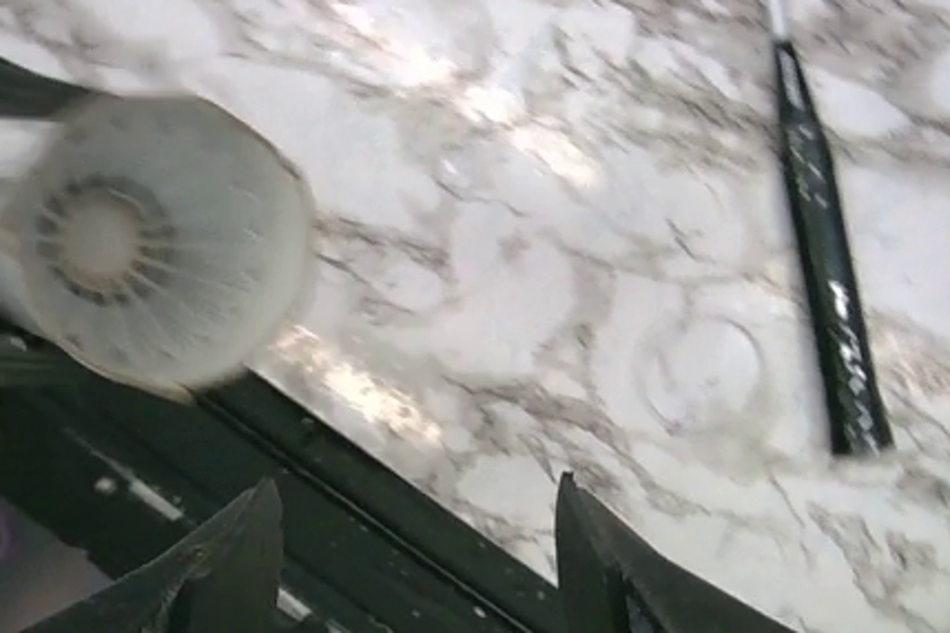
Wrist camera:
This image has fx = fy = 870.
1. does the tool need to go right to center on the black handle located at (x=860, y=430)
yes
